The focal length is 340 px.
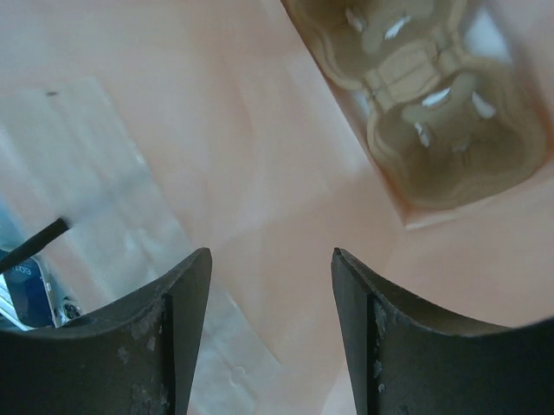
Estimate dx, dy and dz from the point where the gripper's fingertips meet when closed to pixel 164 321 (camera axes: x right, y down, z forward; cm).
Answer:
(-2.7, 0.8, -6.2)

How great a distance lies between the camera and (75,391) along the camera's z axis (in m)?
0.054

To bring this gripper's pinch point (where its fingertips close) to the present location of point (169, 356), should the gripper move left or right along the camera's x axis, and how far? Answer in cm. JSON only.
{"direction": "left", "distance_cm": 2.7}

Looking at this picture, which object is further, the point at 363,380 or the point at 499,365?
the point at 363,380

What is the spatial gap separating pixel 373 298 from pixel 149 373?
59mm

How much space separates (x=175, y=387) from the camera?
96mm

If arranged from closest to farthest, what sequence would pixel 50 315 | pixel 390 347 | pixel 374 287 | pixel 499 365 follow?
pixel 499 365
pixel 390 347
pixel 374 287
pixel 50 315

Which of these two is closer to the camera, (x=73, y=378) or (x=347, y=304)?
(x=73, y=378)

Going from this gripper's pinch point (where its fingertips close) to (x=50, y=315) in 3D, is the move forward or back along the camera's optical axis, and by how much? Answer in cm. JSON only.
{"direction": "forward", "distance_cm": 38.6}

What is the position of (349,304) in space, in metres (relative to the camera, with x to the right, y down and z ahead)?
(0.025, 0.033, 0.116)

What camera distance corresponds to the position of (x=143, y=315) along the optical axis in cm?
7.8

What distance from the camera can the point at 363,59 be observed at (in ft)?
0.864

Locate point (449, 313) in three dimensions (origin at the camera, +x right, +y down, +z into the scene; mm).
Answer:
(41, 25, 80)

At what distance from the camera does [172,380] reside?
93 mm

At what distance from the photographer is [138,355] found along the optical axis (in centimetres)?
7.1

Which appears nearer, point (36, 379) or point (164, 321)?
point (36, 379)

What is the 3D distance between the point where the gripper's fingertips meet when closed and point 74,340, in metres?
0.104

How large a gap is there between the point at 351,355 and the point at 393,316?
0.148 feet

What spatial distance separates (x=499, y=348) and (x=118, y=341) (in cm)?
6.1

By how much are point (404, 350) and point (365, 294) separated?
0.027 meters

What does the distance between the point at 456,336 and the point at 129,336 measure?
58 millimetres

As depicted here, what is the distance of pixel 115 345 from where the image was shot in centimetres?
6.1

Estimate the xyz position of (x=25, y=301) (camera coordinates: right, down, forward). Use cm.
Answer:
(-39.4, 14.7, 52.8)

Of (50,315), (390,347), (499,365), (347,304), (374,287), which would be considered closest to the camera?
(499,365)

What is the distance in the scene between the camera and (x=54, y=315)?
1.748ft

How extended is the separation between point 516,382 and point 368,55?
0.868ft

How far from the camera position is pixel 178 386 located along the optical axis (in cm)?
10.0
